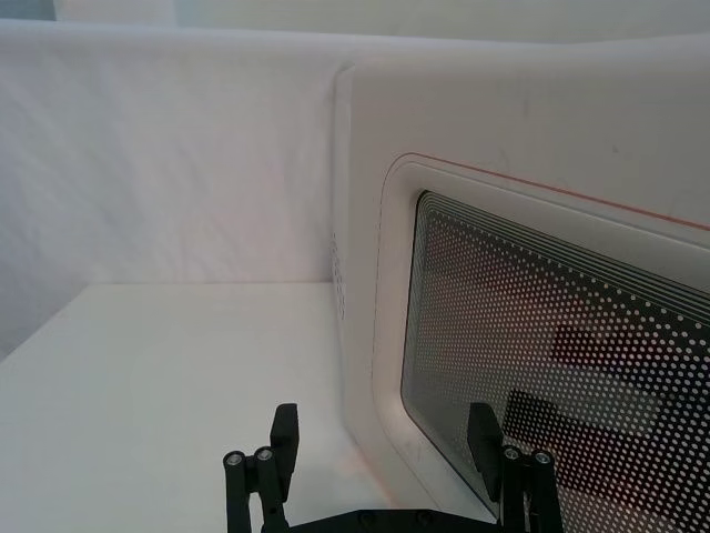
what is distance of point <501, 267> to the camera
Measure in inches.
6.5
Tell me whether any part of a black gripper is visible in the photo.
Yes, it is.
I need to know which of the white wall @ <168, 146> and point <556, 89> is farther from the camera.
white wall @ <168, 146>
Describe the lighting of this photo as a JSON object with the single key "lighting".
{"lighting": "soft and diffuse"}
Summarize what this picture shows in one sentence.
A black two-fingered gripper is in front of a white microwave-like appliance with a dotted mesh window, beside a plain white surface and a white cloth backdrop.
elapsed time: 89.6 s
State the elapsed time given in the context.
The elapsed time is 89.6 s.
